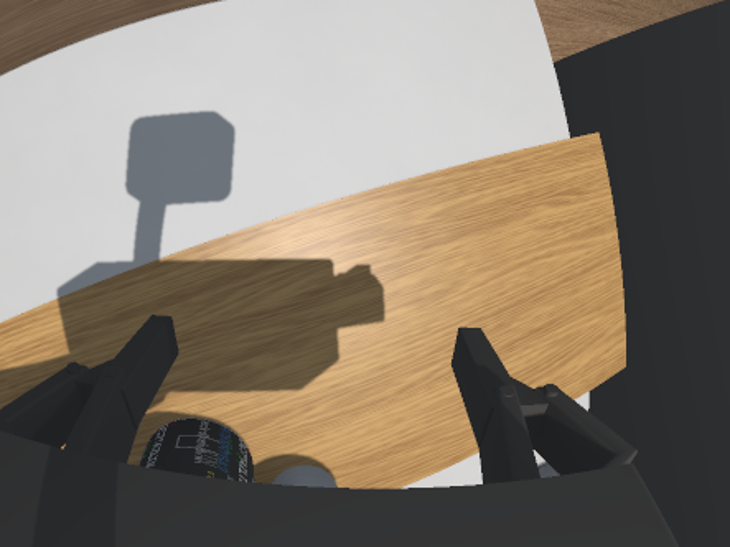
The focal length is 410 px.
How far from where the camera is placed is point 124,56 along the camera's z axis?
19.4 cm

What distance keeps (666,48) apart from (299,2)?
1.441ft

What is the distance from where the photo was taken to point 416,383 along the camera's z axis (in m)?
0.273

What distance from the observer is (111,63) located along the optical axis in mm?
193

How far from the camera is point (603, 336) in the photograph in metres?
0.317

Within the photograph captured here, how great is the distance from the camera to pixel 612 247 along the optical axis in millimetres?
305

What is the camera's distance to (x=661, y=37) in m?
0.354

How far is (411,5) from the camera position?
23.5 centimetres

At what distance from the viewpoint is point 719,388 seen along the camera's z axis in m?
0.389

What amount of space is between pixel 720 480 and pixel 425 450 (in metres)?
0.493

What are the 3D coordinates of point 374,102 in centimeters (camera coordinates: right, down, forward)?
(0.7, -10.4, 23.9)

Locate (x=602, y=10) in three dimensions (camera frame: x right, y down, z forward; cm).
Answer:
(82.4, -89.8, 106.1)

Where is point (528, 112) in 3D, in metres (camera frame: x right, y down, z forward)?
(0.118, -0.115, 0.268)

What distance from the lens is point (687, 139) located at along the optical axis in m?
0.375
